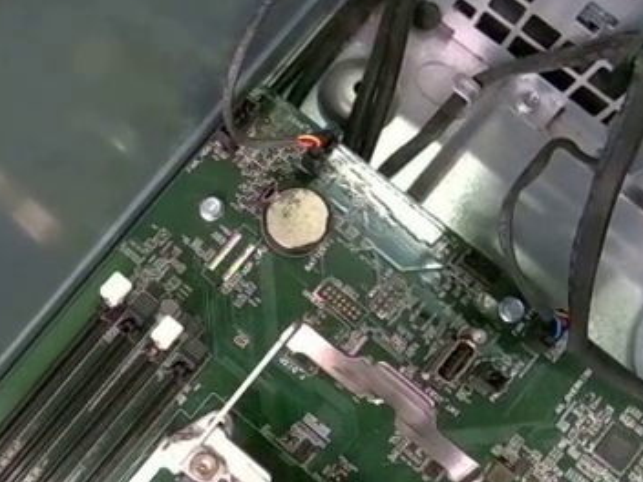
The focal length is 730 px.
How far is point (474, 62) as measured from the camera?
0.274 meters

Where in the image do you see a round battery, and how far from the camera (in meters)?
(295, 218), 0.233 meters

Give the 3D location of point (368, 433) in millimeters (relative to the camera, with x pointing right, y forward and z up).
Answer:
(15, 227, -60)

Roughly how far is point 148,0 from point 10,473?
150 millimetres

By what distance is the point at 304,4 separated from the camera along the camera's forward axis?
0.242m

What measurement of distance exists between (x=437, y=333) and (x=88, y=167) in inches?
4.75

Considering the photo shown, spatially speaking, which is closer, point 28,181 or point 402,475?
point 28,181

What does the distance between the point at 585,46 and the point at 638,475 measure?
0.432 ft

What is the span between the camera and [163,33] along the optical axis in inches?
6.48

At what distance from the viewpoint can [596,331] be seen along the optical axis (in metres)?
0.255

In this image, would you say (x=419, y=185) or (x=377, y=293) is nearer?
(x=377, y=293)

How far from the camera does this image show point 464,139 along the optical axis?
0.266 m

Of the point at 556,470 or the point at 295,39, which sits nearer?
the point at 556,470

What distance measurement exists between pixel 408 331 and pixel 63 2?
0.151 meters

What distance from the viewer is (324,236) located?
0.236 metres

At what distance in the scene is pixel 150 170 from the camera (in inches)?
8.72

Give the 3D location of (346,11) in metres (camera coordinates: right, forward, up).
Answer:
(0.008, 0.271, 0.081)

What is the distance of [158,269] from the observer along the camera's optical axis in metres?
0.230
